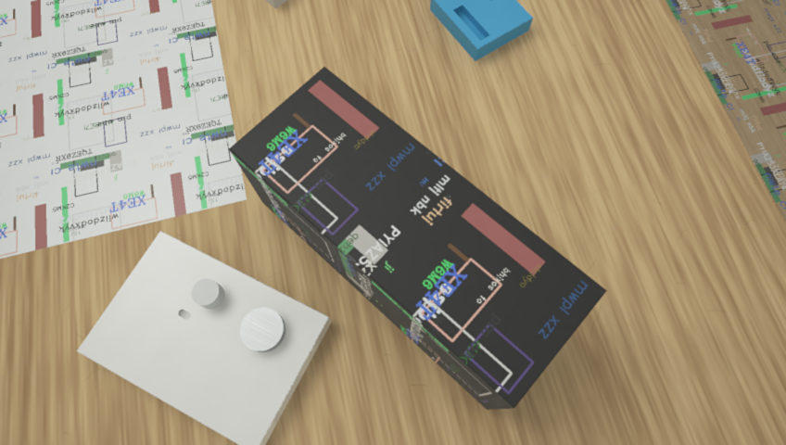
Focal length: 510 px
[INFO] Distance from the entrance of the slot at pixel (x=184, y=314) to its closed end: 0.004 metres
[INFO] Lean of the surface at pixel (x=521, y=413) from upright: 90 deg
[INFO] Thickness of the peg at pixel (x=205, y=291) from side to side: 0.019 metres
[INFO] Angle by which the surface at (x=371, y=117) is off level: 0 deg
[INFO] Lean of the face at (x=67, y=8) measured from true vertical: 90 deg
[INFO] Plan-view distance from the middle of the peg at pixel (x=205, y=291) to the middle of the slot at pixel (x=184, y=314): 0.022 metres
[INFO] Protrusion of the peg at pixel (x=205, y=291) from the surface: 0.013 metres
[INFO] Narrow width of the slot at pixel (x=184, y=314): 0.005 metres
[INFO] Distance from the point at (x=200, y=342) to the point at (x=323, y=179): 0.147 metres
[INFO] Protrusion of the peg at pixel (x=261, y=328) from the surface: 0.008 metres
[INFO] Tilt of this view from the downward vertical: 21 deg
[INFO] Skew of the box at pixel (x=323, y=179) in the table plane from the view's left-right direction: 43 deg
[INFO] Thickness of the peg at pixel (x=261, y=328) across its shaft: 0.030 metres
